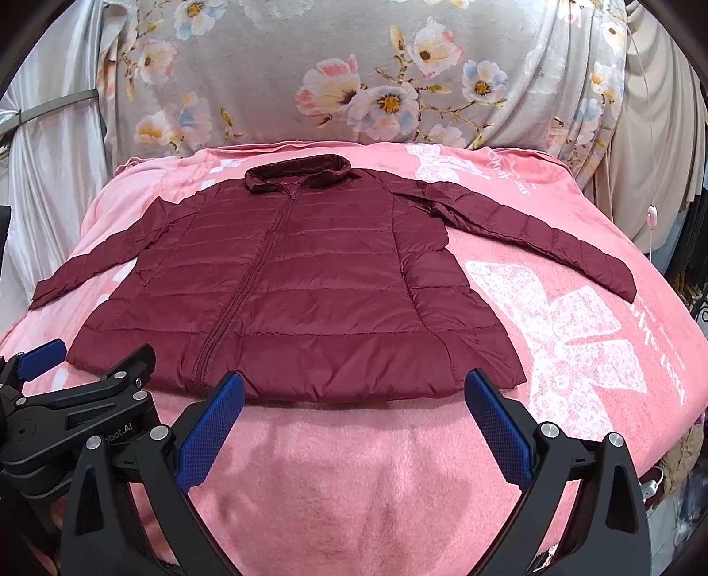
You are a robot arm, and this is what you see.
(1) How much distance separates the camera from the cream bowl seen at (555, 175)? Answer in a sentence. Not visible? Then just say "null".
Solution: null
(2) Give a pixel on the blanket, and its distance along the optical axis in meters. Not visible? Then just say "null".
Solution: (575, 354), 0.23 m
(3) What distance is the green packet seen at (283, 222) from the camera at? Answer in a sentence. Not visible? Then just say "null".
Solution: null
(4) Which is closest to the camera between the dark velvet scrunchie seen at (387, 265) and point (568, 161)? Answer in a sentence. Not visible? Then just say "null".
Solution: null
